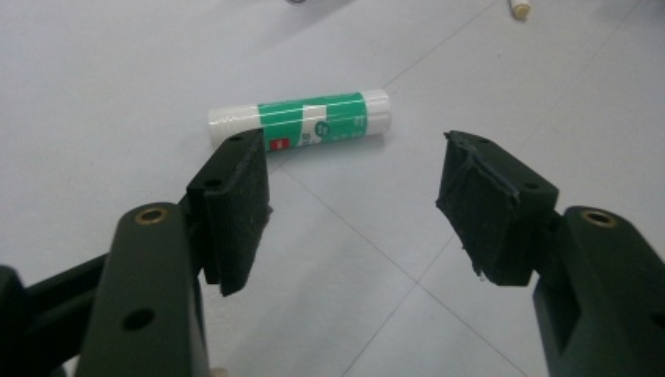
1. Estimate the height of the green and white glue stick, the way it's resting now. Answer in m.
about 0.024 m
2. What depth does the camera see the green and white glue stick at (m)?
about 0.175 m
